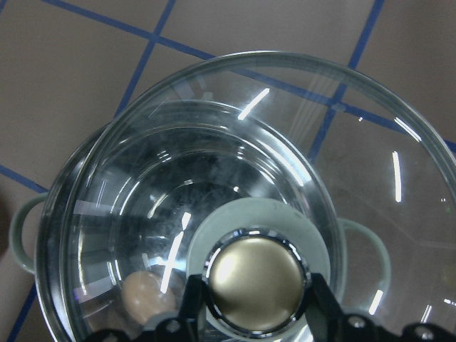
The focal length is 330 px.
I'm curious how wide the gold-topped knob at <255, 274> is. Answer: Maybe 4.0 centimetres.
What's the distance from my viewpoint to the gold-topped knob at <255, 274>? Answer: Estimated at 14.4 centimetres.
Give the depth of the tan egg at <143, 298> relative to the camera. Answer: Maybe 23.0 centimetres.
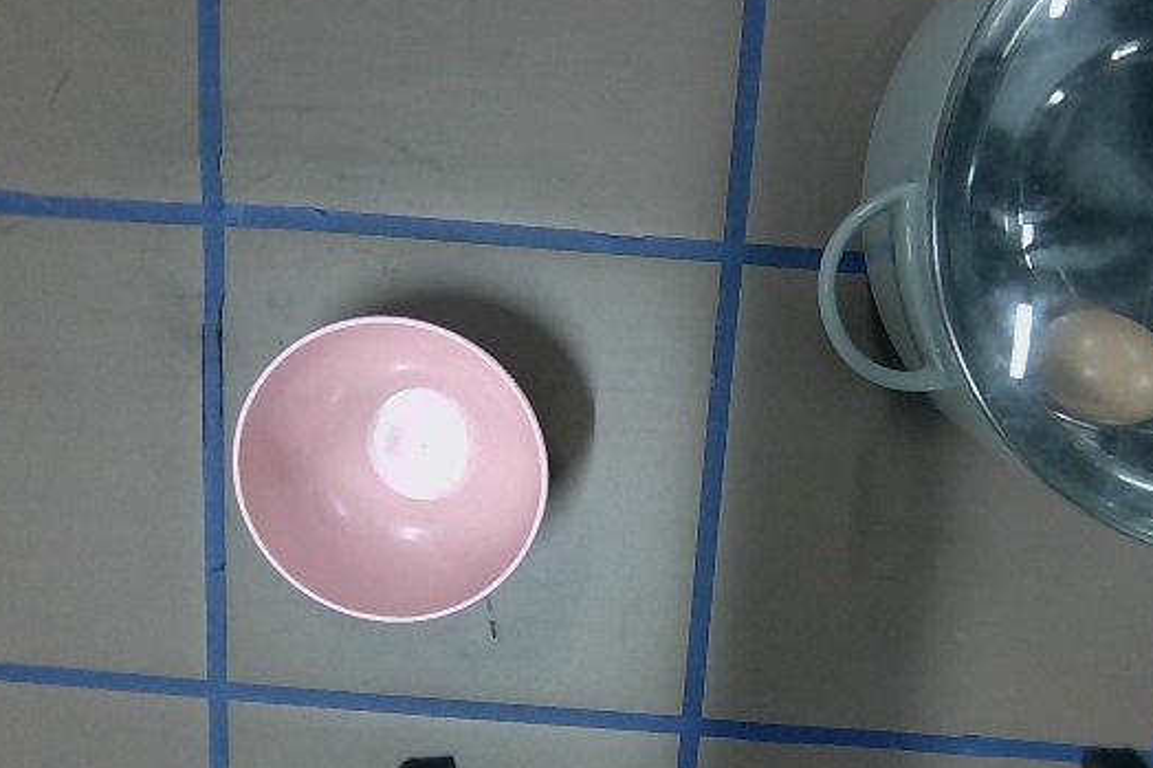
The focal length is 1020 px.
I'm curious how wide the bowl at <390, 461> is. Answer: Maybe 13.4 centimetres.
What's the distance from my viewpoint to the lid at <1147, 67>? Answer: Estimated at 39.8 centimetres.
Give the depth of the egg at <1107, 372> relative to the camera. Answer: Maybe 40.1 centimetres.
